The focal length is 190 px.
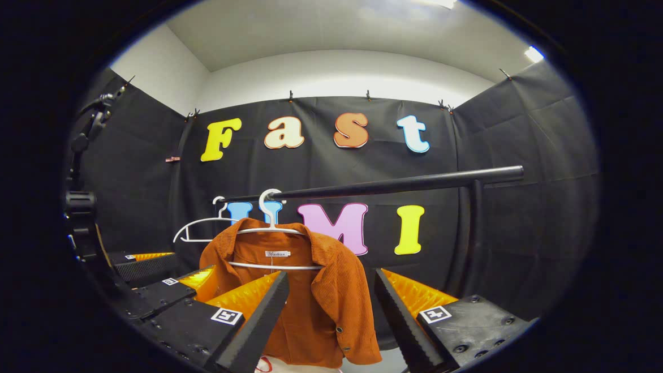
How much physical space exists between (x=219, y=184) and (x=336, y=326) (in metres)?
0.981

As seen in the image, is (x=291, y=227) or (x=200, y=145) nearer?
(x=291, y=227)

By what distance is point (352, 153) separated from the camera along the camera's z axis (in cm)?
99.0

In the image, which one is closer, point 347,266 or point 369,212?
point 347,266

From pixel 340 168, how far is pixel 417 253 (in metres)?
0.707

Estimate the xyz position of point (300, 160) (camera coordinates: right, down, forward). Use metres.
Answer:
(-0.168, -0.162, 0.975)

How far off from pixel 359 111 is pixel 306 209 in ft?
2.457

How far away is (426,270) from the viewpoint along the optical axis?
86.6 centimetres

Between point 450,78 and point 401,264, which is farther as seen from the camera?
point 450,78

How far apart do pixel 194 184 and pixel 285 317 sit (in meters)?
0.957

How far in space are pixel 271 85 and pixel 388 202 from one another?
1.447 m

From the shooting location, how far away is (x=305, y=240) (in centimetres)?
38.3

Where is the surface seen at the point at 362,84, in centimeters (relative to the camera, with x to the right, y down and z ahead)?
(27.7, -104.2, 137.3)

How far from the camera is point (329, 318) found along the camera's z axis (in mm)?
357

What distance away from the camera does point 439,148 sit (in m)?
1.018

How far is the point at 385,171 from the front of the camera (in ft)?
3.197

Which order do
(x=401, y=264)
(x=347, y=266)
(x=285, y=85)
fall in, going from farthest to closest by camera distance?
(x=285, y=85)
(x=401, y=264)
(x=347, y=266)

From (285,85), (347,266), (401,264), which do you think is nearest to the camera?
(347,266)

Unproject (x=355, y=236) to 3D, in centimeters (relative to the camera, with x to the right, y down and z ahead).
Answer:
(12.4, 28.9, 89.5)

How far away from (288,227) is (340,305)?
265 millimetres

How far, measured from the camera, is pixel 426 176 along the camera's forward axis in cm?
20.1

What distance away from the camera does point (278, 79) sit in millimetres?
1340

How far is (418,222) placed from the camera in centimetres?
92.4
